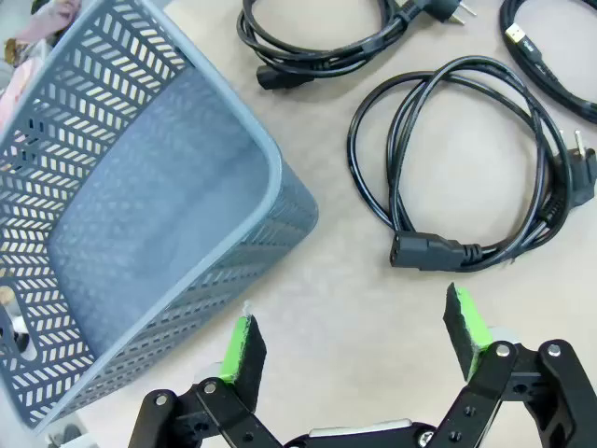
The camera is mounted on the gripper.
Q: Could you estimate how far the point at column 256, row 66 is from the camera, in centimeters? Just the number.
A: 27.5
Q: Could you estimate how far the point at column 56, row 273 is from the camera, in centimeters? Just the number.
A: 32.5
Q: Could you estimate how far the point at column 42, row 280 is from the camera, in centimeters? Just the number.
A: 30.1
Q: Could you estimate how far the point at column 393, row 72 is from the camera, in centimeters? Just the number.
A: 24.3
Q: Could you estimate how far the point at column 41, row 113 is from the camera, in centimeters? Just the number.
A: 21.7
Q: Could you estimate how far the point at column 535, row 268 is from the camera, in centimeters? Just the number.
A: 20.6
